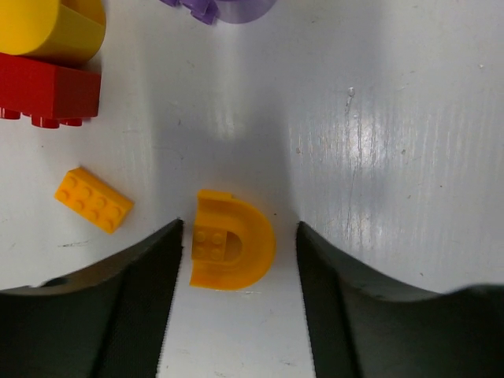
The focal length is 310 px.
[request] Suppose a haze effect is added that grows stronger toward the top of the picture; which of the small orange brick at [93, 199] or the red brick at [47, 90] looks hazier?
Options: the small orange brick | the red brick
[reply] the red brick
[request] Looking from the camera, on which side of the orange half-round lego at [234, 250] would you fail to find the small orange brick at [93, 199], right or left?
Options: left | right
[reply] right
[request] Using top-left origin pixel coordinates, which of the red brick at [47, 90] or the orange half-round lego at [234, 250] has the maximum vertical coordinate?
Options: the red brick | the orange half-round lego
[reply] the orange half-round lego
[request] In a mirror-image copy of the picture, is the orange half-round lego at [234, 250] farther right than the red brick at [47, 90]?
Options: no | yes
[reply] no
